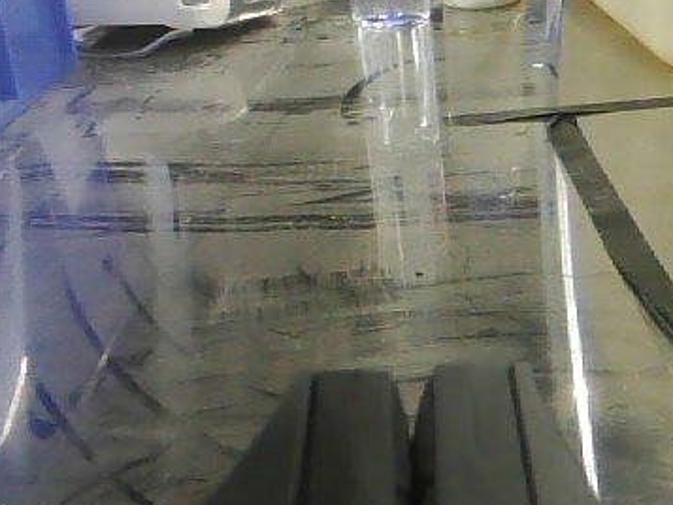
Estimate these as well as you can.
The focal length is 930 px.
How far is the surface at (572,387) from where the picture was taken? ~26.3cm
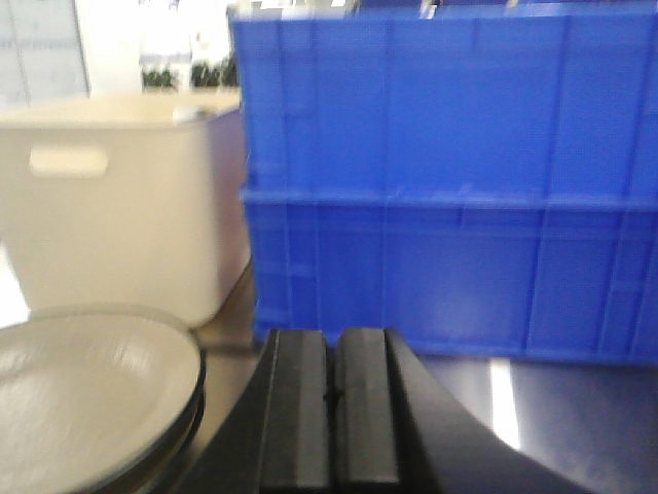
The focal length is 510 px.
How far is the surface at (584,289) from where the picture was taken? ~46.4cm
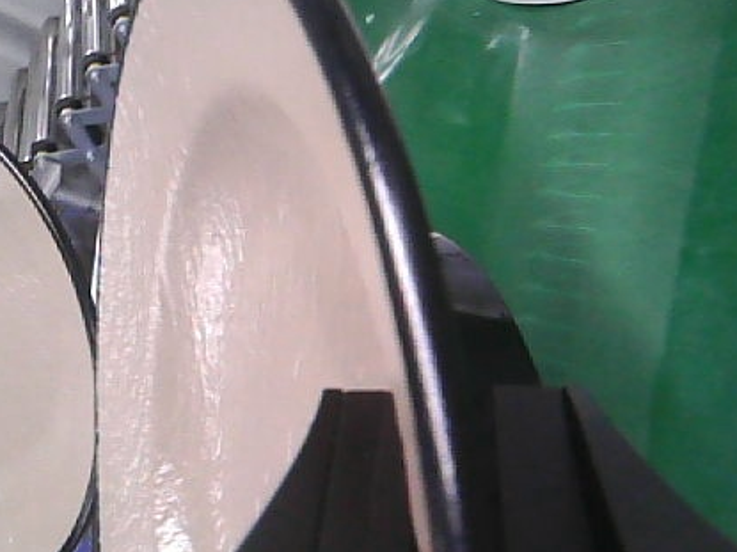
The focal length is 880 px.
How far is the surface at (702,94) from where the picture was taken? ~44.5cm
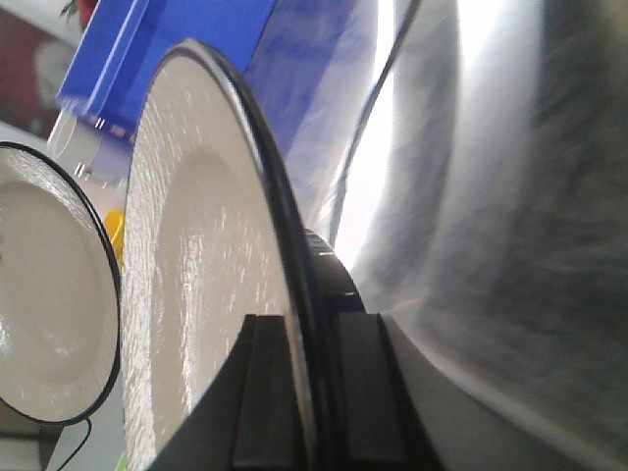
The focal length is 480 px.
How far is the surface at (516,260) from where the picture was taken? ~28.2cm
